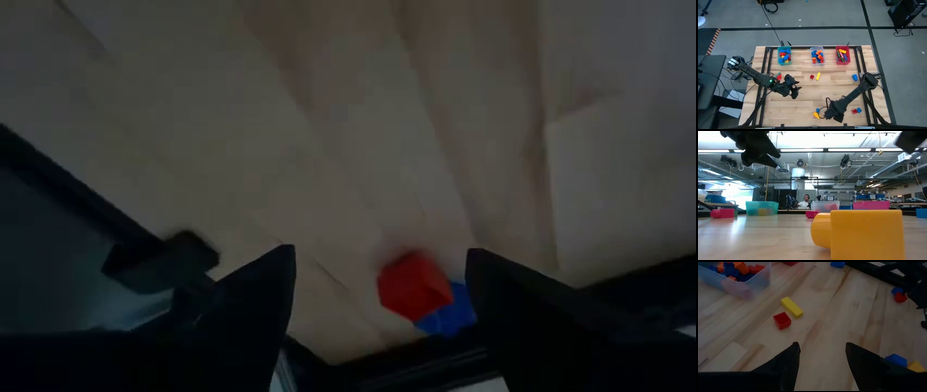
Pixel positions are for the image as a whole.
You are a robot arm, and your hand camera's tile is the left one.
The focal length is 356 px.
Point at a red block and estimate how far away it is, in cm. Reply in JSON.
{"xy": [411, 284], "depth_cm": 20.2}
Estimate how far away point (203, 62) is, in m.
0.127
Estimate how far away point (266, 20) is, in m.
0.120
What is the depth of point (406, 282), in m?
0.205
